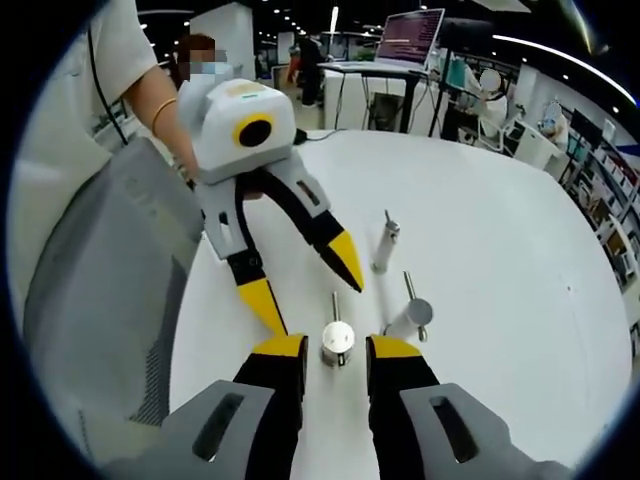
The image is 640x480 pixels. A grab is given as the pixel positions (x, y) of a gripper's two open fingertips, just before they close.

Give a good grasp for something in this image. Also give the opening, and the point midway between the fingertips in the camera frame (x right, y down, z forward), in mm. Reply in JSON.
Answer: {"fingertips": [[307, 341], [363, 353]], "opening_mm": 40, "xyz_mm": [3, 73, 135]}

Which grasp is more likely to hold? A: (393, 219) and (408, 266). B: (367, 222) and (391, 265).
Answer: B

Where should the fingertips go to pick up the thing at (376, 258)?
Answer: [[363, 238], [407, 250]]

